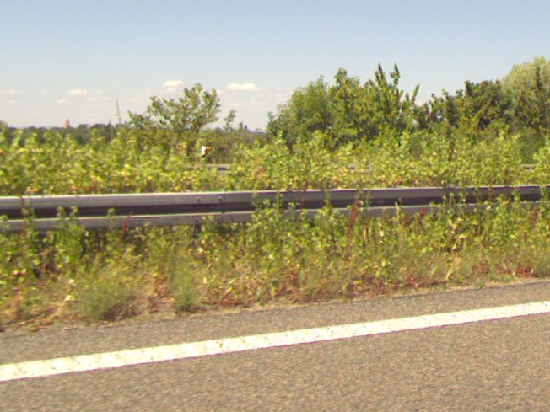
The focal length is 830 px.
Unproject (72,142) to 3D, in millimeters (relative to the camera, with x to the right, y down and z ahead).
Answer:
(-1923, -600, 8180)

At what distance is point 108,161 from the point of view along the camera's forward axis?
8148 millimetres

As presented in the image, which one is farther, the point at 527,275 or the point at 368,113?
the point at 368,113

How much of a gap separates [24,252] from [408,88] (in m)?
34.1

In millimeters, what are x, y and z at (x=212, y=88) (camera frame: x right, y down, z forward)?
(-2684, -5003, 36782)

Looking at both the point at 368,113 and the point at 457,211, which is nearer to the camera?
the point at 457,211

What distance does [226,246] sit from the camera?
774 centimetres

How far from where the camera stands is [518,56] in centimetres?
5076

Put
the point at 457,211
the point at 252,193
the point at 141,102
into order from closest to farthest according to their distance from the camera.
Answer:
1. the point at 252,193
2. the point at 457,211
3. the point at 141,102

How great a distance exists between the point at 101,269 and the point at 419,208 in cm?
357

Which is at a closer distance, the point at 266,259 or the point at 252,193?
the point at 266,259

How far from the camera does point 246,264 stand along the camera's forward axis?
26.6ft

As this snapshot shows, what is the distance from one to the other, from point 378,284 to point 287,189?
5.13 feet

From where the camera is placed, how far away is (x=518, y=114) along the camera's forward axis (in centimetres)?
4266

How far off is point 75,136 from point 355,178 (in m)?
2.83

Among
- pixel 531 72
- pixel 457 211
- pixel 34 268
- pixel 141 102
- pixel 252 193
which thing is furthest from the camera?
pixel 531 72

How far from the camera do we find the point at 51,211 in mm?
7516

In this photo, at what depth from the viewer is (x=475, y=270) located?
26.5 feet

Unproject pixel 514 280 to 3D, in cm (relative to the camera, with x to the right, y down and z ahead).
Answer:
(226, 67, 773)

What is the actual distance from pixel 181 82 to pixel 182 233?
28957 mm

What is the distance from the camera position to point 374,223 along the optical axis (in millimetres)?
8948

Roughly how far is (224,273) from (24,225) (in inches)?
69.1

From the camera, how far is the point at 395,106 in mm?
37761
